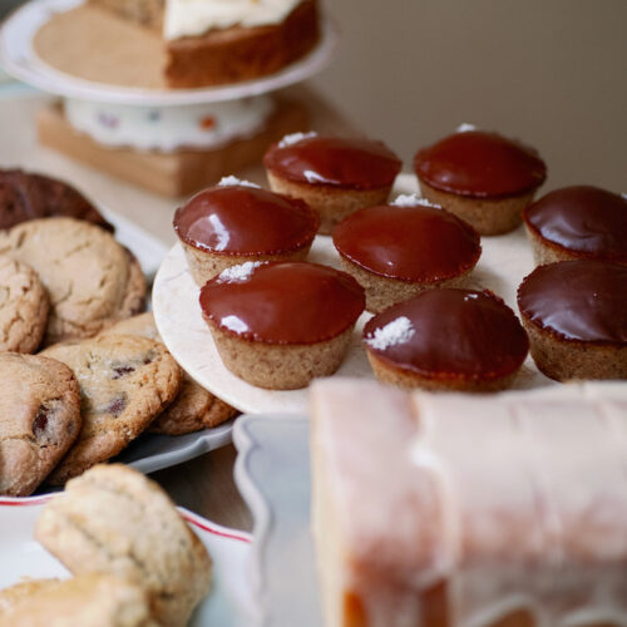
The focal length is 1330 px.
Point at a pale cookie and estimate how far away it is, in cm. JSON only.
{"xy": [114, 395], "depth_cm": 61.0}
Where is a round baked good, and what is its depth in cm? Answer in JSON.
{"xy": [281, 320], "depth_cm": 54.6}
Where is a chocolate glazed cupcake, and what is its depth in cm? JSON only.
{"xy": [447, 342], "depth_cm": 52.4}
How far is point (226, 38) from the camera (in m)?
0.886
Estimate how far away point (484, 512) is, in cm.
41.8
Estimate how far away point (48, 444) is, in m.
0.570
